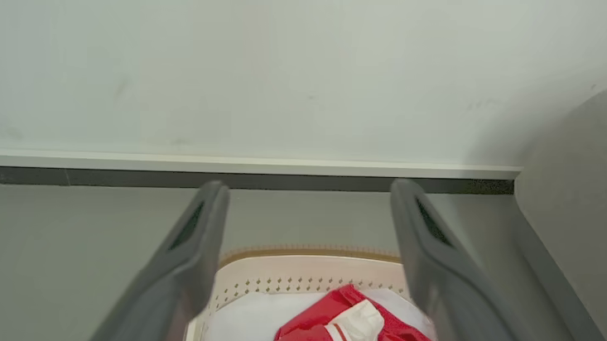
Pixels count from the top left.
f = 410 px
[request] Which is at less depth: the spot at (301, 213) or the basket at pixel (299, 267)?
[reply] basket at pixel (299, 267)
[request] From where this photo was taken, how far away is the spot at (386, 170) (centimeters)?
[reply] 74.1
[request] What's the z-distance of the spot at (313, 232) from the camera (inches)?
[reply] 27.2
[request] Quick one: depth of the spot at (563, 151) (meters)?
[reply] 0.570
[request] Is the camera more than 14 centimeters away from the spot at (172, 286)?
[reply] No.
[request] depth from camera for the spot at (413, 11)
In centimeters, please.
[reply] 55.8
